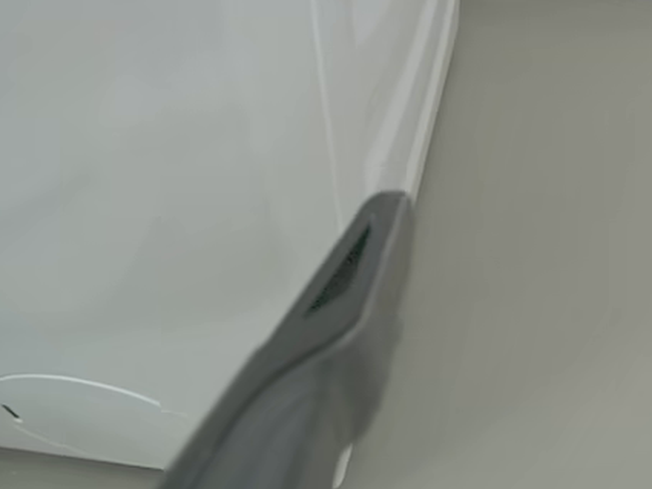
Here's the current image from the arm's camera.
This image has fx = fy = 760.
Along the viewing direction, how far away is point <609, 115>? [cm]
65.9 centimeters
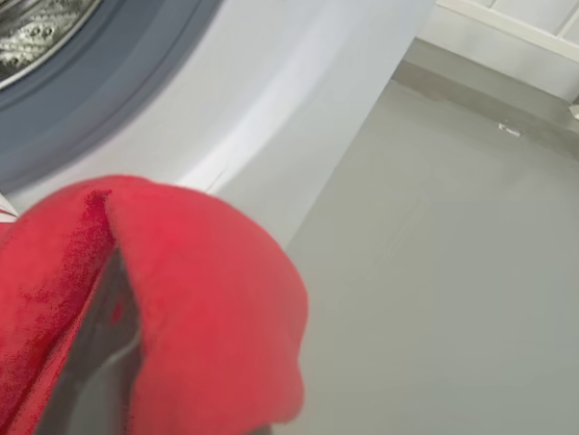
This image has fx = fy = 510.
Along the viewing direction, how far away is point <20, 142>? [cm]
26.0 centimeters
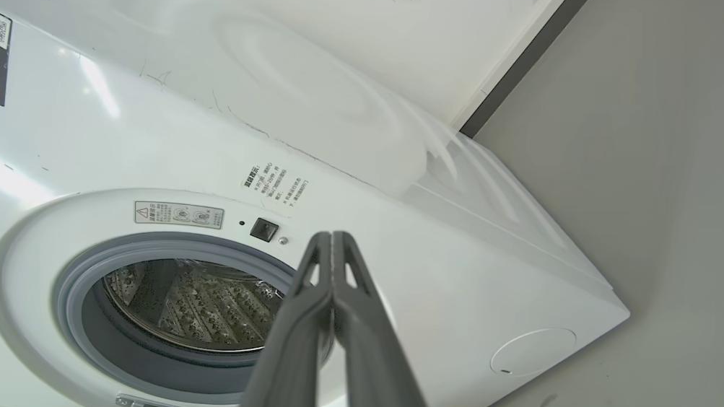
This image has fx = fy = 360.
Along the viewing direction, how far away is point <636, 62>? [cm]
63.8 centimeters
